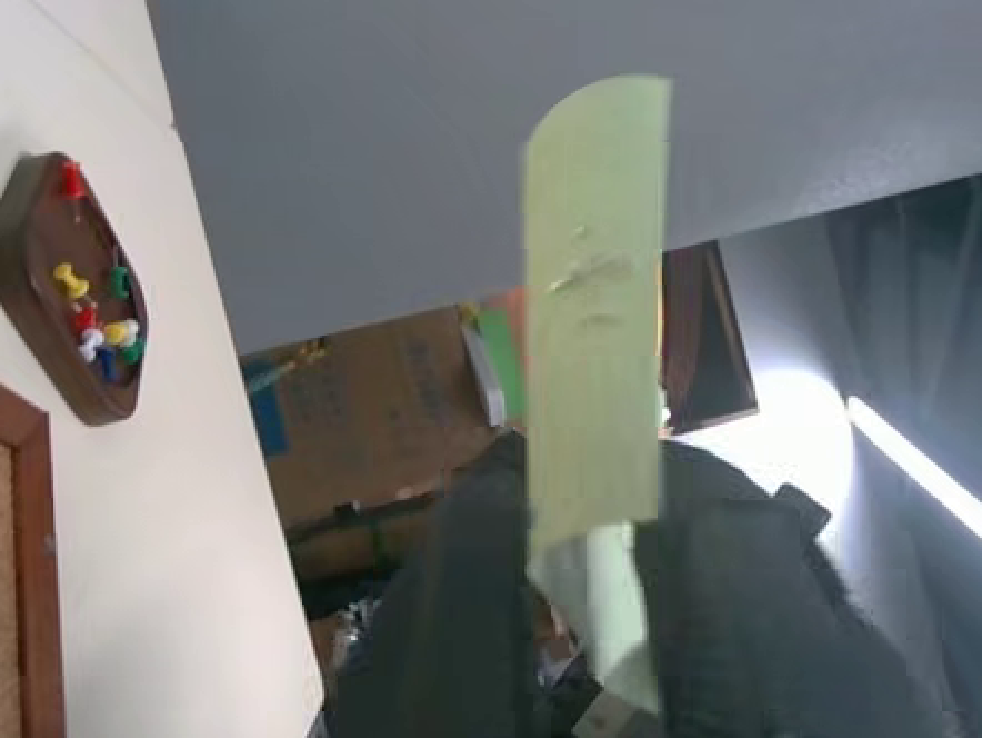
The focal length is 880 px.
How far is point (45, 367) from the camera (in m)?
0.31
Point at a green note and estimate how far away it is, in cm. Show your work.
Position in the image: (594, 358)
Edges: (525, 314), (660, 318)
Size in the image = √((660 − 525)² + (318 − 314)²) = 135 px
True size ≈ 1.3 cm
Depth = focal length × true size / size in the image = 880 × 1.3 / 135 = 8.5 cm
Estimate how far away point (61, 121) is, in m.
0.39
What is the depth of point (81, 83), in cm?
42.8
